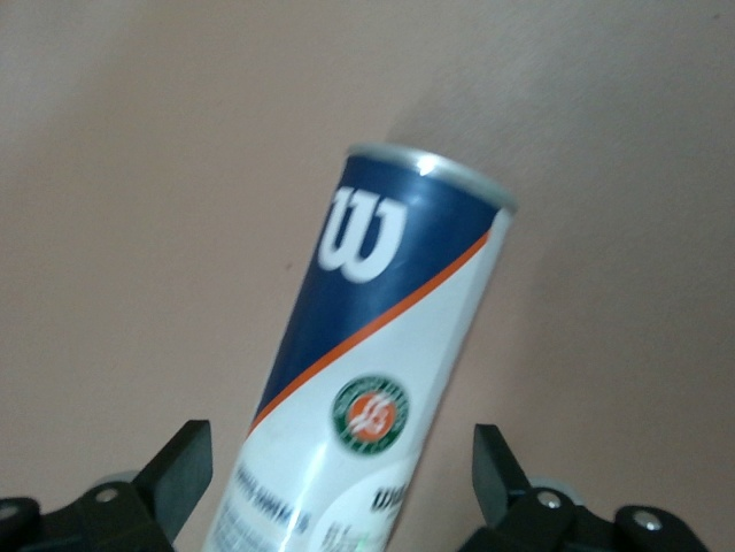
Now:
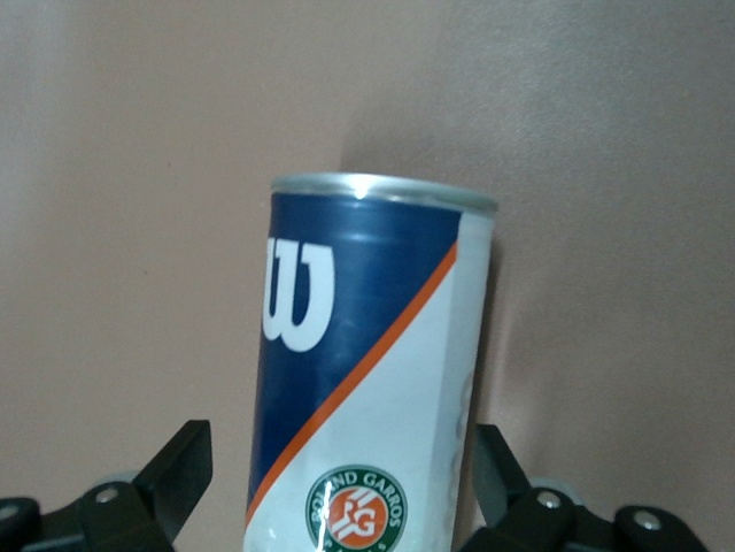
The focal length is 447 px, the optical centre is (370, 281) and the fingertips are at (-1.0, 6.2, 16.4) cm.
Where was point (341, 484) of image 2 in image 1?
[367, 388]
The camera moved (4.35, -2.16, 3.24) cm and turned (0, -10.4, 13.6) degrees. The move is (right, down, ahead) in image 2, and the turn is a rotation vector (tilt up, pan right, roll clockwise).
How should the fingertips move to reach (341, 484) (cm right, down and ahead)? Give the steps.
In image 1: (367, 388)
Lens distortion: small
With the camera's turn undone = (367, 388) rotated by (0, 10.4, -13.6) degrees = (474, 378)
Disparity in x = 474 − 341 = 133 px
Pixels from centre = 474 − 370 = 104 px
Depth = (focal length × move right − pixels from centre × move ahead) / disparity = (447 × 4.35 − 104 × 3.24) / 133 = (1944.45 − 336.96) / 133 = 1607.49 / 133 = 12.1 cm
Right of the camera = (x − centre x) × depth / focal length = (341 − 370) × 12.1 / 447 = -0.8 cm
Down from the camera = (y − centre y) × depth / focal length = (484 − 281) × 12.1 / 447 = 5.5 cm
Offset = (right, down, depth) − fingertips = (-0.8, 5.5, 12.1) − (-1.0, 6.2, 16.4) = (0.2, -0.7, -4.3) cm
If I closed now, would that point be between the fingertips? maybe
